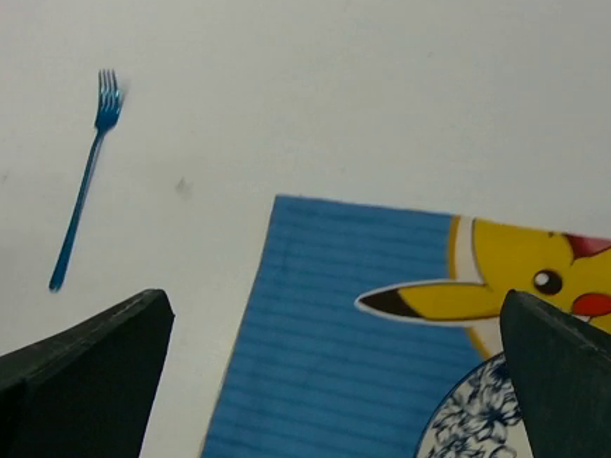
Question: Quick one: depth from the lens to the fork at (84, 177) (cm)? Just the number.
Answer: 51.1

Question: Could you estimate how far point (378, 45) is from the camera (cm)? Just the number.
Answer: 48.6

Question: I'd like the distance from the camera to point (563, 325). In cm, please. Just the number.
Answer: 10.9

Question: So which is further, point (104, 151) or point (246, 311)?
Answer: point (104, 151)

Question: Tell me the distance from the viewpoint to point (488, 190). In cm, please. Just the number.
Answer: 40.6

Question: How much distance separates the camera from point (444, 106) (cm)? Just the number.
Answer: 44.4

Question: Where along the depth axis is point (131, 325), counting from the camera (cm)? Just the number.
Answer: 12.5

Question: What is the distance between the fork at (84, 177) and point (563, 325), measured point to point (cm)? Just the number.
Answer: 48.0

